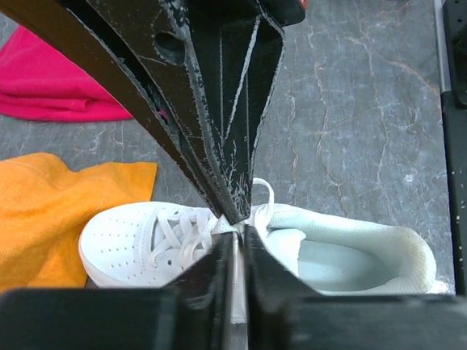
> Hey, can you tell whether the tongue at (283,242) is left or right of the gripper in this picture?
right
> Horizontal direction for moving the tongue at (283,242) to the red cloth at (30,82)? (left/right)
left
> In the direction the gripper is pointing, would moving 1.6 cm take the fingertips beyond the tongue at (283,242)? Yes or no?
no
